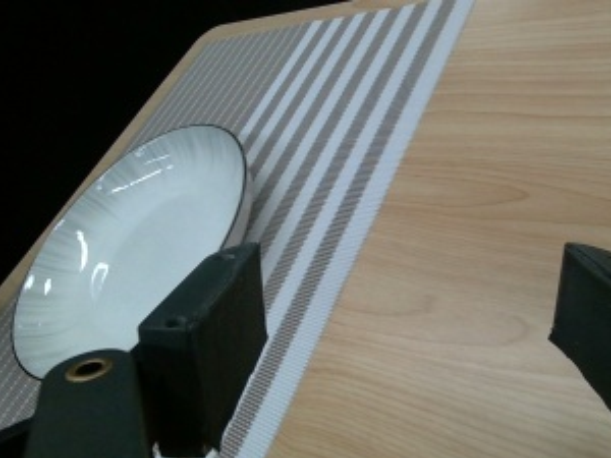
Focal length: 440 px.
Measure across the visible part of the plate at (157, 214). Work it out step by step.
Real size ≈ 18.3 cm
Opposite edges: (17, 358), (236, 143)
Size in pixels = sqrt((236 - 17)^2 + (358 - 143)^2) = 307 px
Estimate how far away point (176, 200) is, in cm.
32.2
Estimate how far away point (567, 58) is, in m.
0.235
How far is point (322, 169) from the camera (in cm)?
27.2
